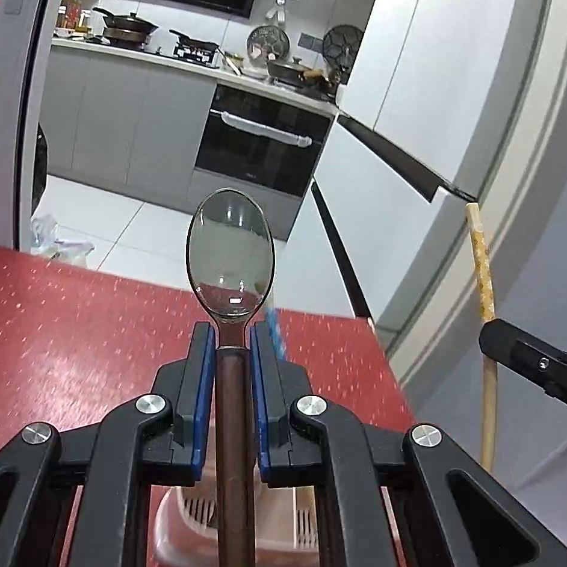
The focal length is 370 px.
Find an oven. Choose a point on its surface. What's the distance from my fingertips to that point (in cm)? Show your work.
Where the fingertips would meet: pixel (232, 334), depth: about 13.1 cm
Oven: pixel (257, 139), depth: about 184.8 cm
Ahead = object depth - fingertip depth = 184.8 - 13.1 = 171.7 cm
Right of the fingertips: about 12.4 cm
Down from the fingertips: about -53.2 cm
Distance = sqrt(ahead^2 + right^2 + down^2) = sqrt(171.7^2 + 12.4^2 + (-53.2)^2) = 180.2 cm
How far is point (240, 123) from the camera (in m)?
1.80
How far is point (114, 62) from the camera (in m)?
1.69
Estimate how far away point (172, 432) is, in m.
0.07
